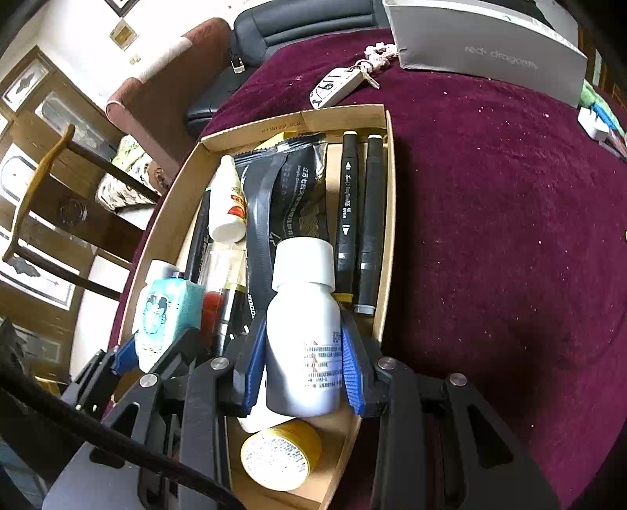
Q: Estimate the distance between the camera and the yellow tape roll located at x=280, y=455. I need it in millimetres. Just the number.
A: 93
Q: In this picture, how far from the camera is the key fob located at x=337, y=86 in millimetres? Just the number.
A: 219
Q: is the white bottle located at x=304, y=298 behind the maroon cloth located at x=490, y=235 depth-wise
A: No
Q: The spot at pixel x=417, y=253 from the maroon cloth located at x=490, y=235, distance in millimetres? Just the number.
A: 57
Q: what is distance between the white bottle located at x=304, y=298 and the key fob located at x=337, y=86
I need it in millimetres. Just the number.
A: 244
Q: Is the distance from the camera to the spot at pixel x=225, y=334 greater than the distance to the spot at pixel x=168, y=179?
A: No
